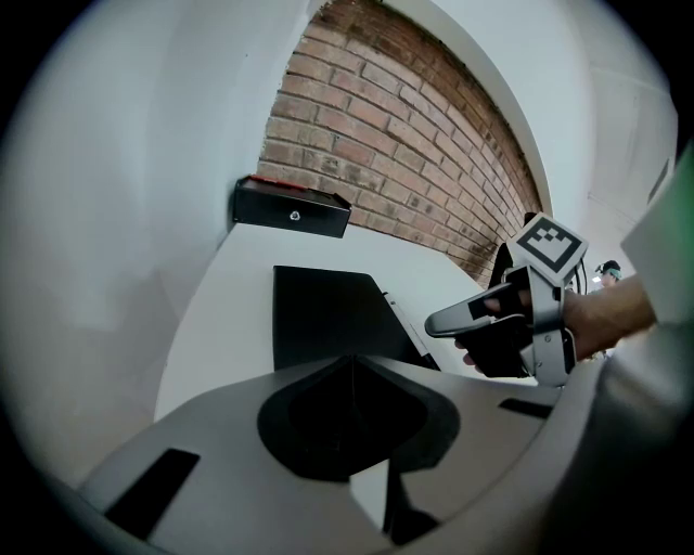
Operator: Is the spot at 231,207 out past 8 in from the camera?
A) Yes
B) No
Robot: A) Yes
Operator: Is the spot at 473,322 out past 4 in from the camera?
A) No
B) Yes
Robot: B) Yes
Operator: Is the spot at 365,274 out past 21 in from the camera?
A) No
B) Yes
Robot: A) No
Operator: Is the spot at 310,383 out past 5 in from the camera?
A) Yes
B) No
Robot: B) No
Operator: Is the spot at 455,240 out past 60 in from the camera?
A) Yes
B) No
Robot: B) No
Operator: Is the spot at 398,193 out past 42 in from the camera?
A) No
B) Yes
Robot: A) No
